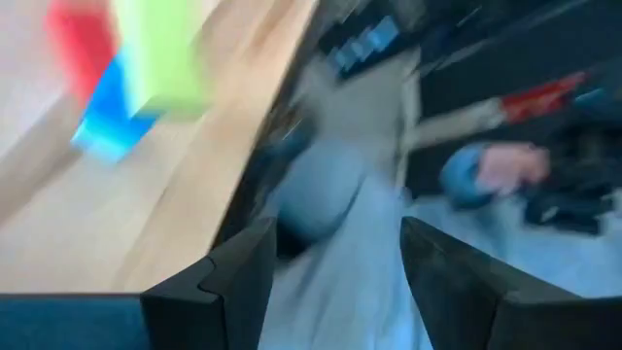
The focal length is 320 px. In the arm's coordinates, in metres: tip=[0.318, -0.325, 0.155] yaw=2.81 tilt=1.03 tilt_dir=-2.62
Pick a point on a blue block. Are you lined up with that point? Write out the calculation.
Blue block: at (111, 131)
Spot straight below the gripper: (149, 262)
Offset right in the picture ≈ -0.047 m
Offset up in the picture ≈ 0.069 m
Picture right, in the arm's axes = (cos(yaw), sin(yaw)) = (cos(2.81), sin(2.81)) = (-0.946, 0.326)
Picture up, in the arm's axes = (-sin(yaw), cos(yaw)) = (-0.326, -0.946)
Move = offset right × picture right + offset up × picture up = -0.047 × (-0.946, 0.326) + 0.069 × (-0.326, -0.946) = (0.022, -0.081) m
Target = tip + move = (0.318, -0.325) + (0.022, -0.081) = (0.340, -0.406) m
Length of the move = √(0.022² + (-0.081)²) = 0.084 m
Lined up (within 0.02 m)? 0.084 ≥ 0.02, so no
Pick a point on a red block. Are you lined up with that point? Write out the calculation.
Red block: at (79, 24)
Spot straight below the gripper: (149, 262)
Offset right in the picture ≈ -0.075 m
Offset up in the picture ≈ 0.141 m
Picture right, in the arm's axes = (cos(yaw), sin(yaw)) = (cos(2.81), sin(2.81)) = (-0.946, 0.326)
Picture up, in the arm's axes = (-sin(yaw), cos(yaw)) = (-0.326, -0.946)
Move = offset right × picture right + offset up × picture up = -0.075 × (-0.946, 0.326) + 0.141 × (-0.326, -0.946) = (0.025, -0.158) m
Target = tip + move = (0.318, -0.325) + (0.025, -0.158) = (0.343, -0.483) m
Length of the move = √(0.025² + (-0.158)²) = 0.160 m
Lined up (within 0.02 m)? 0.160 ≥ 0.02, so no
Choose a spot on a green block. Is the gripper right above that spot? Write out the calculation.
Green block: at (165, 87)
Spot straight below the gripper: (149, 262)
Offset right in the picture ≈ -0.046 m (as if seen from straight overhead; perspective puts the point's pixel right of the landing spot)
Offset up in the picture ≈ 0.063 m
Picture right, in the arm's axes = (cos(yaw), sin(yaw)) = (cos(2.81), sin(2.81)) = (-0.946, 0.326)
Picture up, in the arm's axes = (-sin(yaw), cos(yaw)) = (-0.326, -0.946)
Move = offset right × picture right + offset up × picture up = -0.046 × (-0.946, 0.326) + 0.063 × (-0.326, -0.946) = (0.023, -0.075) m
Target = tip + move = (0.318, -0.325) + (0.023, -0.075) = (0.341, -0.400) m
Length of the move = √(0.023² + (-0.075)²) = 0.078 m
Lined up (within 0.02 m)? 0.078 ≥ 0.02, so no
